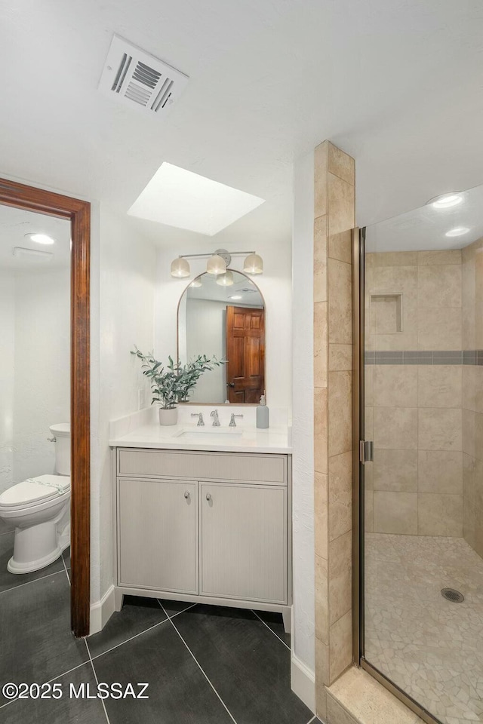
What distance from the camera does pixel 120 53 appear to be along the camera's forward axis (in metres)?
0.90

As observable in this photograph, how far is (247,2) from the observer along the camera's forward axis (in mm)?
789

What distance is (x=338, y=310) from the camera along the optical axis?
1.31m

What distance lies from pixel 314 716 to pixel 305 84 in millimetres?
2306

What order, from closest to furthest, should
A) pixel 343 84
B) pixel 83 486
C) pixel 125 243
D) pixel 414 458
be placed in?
1. pixel 343 84
2. pixel 414 458
3. pixel 83 486
4. pixel 125 243

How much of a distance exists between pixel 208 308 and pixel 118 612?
1992mm

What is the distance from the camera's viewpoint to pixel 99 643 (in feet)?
5.34

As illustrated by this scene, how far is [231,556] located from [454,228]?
1.81 m

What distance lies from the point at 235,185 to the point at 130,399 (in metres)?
1.44

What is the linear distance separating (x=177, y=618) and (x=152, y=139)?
2.35m

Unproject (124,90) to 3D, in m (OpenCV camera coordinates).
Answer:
(-0.37, -0.86, 1.02)

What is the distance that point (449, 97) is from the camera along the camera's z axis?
108cm

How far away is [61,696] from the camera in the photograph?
136 centimetres

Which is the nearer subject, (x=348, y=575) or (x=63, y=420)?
(x=348, y=575)

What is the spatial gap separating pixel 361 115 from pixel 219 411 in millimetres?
1903

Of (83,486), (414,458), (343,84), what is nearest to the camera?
(343,84)

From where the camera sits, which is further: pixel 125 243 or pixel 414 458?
pixel 125 243

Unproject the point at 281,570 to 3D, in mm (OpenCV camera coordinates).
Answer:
(210, 1083, 1686)

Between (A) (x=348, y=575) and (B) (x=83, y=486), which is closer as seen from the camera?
(A) (x=348, y=575)

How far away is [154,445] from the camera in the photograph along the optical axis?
1.82 m

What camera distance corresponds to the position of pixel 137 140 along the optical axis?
1.29 meters

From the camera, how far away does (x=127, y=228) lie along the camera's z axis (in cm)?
209

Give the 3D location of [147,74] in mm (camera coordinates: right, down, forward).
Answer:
(-282, -863, 973)
